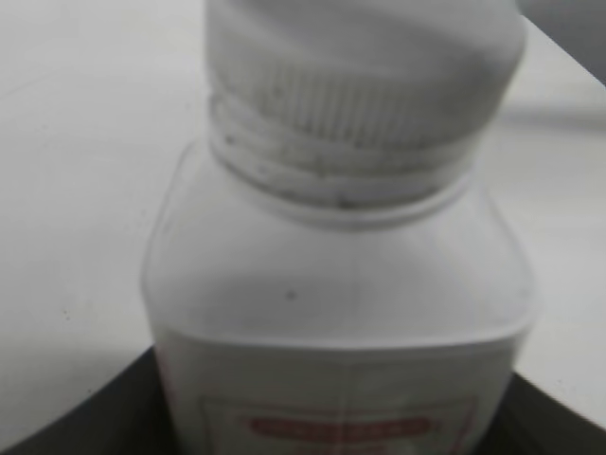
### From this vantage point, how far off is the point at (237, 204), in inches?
I'd estimate 8.6 in.

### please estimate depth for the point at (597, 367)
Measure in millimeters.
I'd say 172 mm.

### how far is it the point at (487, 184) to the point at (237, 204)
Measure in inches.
approx 5.6 in

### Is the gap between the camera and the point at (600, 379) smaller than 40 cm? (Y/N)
Y

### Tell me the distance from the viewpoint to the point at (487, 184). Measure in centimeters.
I'd estimate 26.4 cm.

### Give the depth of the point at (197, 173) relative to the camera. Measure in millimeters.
Roughly 248 mm.

